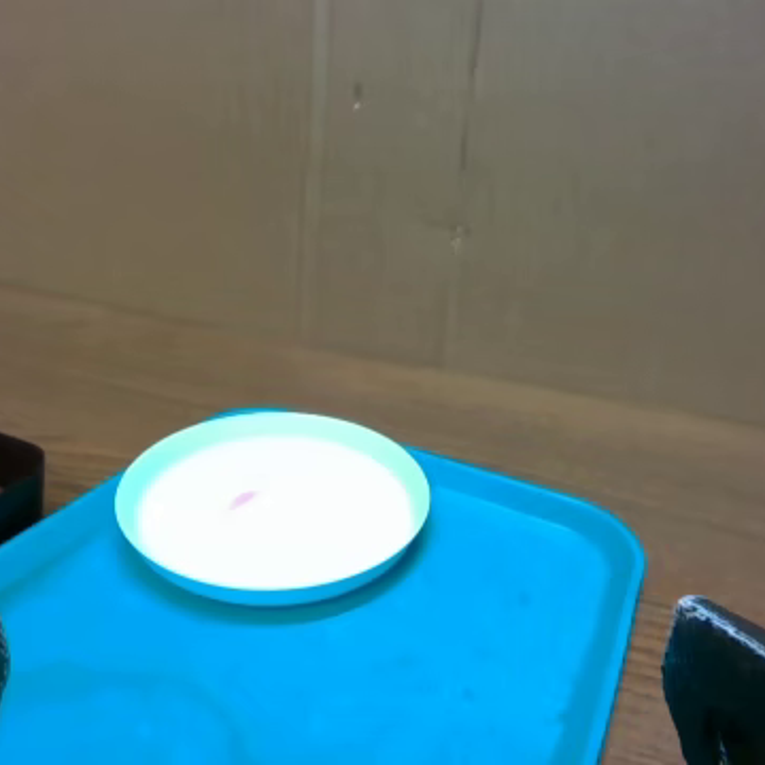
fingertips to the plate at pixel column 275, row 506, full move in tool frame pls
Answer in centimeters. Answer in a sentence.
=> Move the gripper 3.7 centimetres left, 17.6 centimetres down and 28.2 centimetres forward.
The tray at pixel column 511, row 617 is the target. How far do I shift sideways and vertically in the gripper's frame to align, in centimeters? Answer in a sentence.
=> To line the gripper up with the tray at pixel column 511, row 617 in its own frame, it should move 9.0 centimetres right and 18.3 centimetres down.
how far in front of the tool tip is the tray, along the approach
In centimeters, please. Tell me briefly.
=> 19.7 centimetres ahead.
